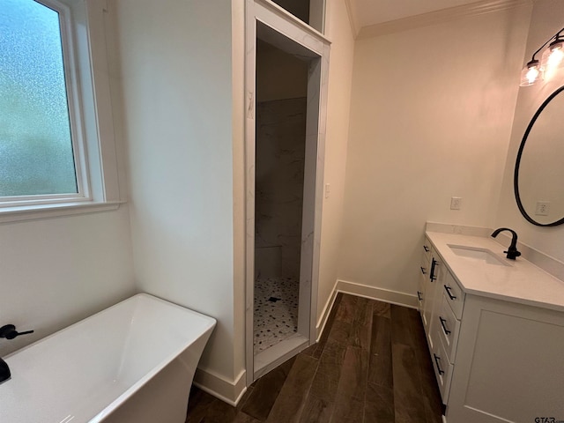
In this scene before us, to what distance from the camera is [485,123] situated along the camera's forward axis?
77.7 inches

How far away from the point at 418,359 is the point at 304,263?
1.13 meters

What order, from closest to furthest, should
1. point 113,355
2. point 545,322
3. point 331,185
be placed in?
point 545,322 → point 113,355 → point 331,185

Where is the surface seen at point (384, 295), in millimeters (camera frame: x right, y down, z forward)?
(1151, 944, 2500)

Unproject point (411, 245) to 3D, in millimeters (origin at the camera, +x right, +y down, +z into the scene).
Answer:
(1354, 356, 2338)

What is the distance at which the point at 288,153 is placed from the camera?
2.79 meters

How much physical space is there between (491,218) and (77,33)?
3.37 meters

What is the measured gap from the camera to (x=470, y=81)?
1.98m

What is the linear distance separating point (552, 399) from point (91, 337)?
235 centimetres

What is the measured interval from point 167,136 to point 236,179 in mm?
521

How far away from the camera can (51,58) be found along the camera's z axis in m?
1.25

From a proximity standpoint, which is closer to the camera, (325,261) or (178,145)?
(178,145)

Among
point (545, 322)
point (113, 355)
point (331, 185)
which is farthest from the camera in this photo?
point (331, 185)

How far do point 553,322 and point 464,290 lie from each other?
35 centimetres

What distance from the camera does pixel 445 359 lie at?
132 cm

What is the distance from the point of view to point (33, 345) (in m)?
1.09

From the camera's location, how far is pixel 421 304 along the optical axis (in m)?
2.15

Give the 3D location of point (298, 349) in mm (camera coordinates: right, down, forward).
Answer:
(130, 1099, 1777)

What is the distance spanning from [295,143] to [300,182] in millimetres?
488

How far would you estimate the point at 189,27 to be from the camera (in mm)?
1134

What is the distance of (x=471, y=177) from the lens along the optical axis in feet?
6.77

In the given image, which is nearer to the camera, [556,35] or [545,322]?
[545,322]

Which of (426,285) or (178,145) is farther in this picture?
(426,285)
